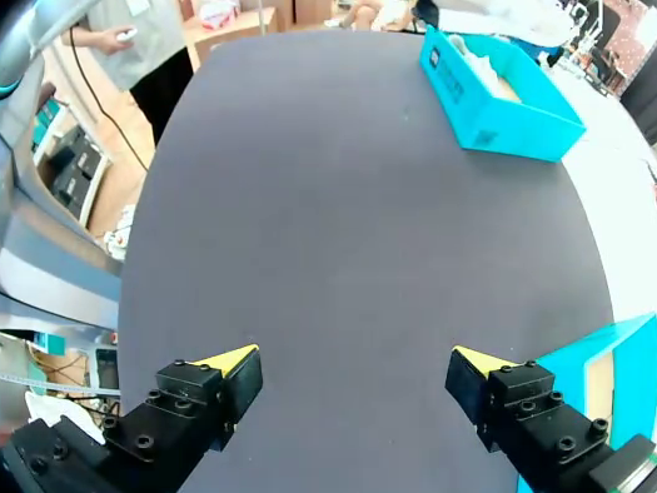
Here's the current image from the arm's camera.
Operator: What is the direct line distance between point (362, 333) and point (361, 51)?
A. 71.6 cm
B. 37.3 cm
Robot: A
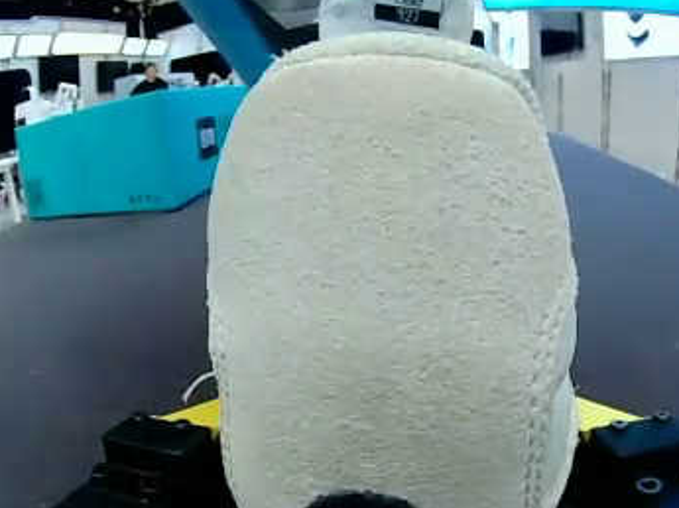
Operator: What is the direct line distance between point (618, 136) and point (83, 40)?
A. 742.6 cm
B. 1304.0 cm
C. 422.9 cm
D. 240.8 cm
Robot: A
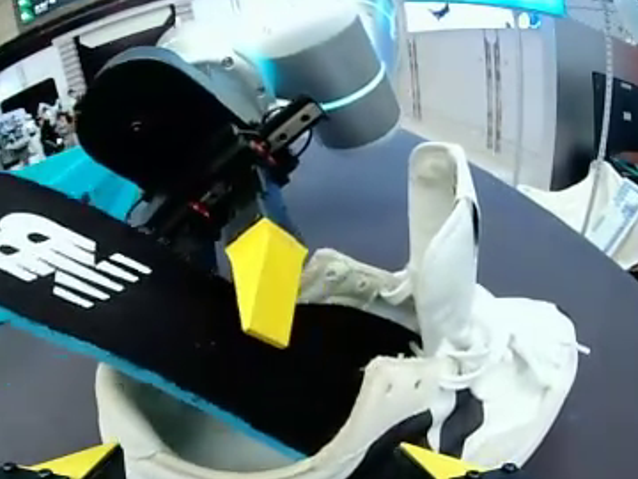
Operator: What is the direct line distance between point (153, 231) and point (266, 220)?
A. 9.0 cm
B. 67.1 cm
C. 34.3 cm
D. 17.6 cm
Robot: A
